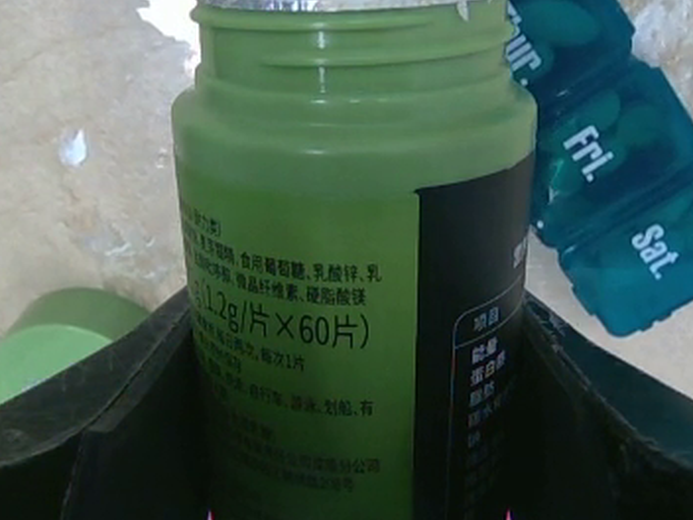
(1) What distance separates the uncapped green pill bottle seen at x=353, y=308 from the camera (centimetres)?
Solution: 9.1 centimeters
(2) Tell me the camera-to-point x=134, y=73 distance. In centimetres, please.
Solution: 18.2 centimeters
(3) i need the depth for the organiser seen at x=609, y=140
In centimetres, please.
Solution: 15.7 centimeters
